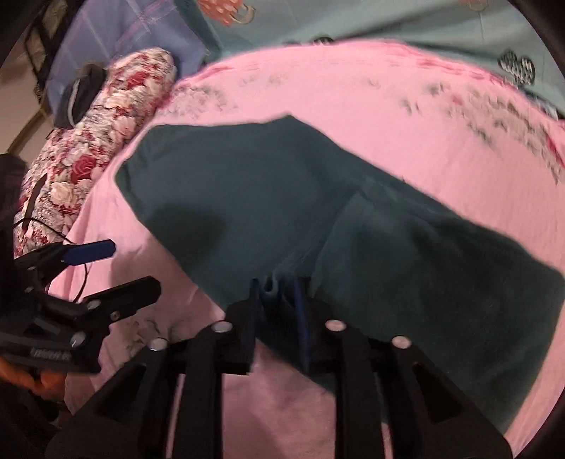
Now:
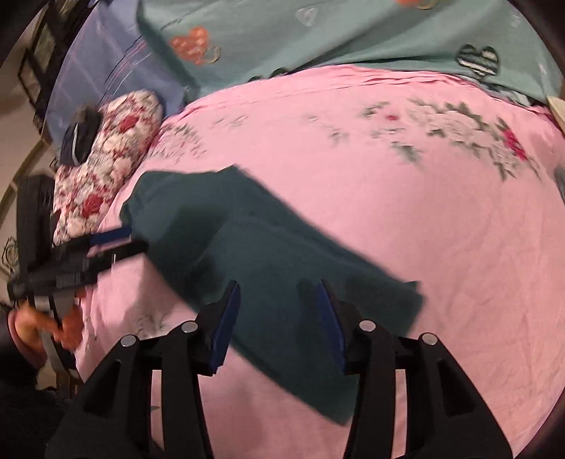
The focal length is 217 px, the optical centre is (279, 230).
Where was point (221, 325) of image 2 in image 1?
on the gripper
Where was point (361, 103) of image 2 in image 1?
[423, 81]
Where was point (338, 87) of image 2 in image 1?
[390, 62]
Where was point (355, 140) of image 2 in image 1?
[426, 114]
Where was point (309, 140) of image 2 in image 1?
[373, 105]
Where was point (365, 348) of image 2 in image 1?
on the gripper
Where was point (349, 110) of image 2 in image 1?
[410, 85]
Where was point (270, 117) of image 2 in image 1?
[316, 79]
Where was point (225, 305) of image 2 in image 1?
on the gripper
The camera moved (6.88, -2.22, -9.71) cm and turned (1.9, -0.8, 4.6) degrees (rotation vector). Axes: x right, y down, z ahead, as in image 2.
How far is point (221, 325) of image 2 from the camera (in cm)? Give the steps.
Match in image 1: it moves with the camera, so can't triangulate
Estimated depth ≈ 7.8 cm
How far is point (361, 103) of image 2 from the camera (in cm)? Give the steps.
Match in image 1: (423, 81)
Lens distortion: too large to triangulate
Estimated depth ≈ 35.5 cm
